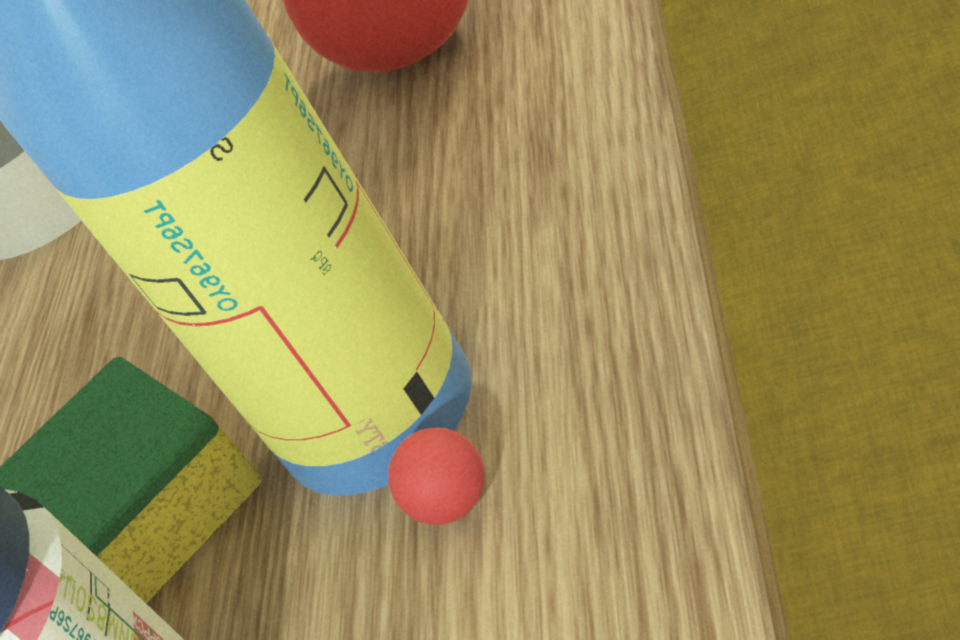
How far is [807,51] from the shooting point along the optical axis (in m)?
1.68

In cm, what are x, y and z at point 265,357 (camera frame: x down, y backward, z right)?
(1.0, -35.6, -5.7)

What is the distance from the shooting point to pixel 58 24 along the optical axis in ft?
0.97

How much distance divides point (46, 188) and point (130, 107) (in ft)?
0.91

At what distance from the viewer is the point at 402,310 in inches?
14.74

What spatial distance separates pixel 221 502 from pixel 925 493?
0.93m

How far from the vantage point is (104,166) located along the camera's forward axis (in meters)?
0.31

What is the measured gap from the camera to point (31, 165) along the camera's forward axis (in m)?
0.55

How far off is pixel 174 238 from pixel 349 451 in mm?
89

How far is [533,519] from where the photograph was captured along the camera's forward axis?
1.195 feet

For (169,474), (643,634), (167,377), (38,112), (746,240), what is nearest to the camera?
(38,112)

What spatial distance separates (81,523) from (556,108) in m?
0.22

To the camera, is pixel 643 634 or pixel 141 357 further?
pixel 141 357

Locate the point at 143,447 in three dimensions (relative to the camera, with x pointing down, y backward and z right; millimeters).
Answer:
(38, -399, -100)

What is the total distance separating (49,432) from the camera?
42.2 cm

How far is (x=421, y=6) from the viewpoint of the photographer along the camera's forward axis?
1.673 ft

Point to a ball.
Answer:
[436,476]

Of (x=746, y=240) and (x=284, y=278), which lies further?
(x=746, y=240)
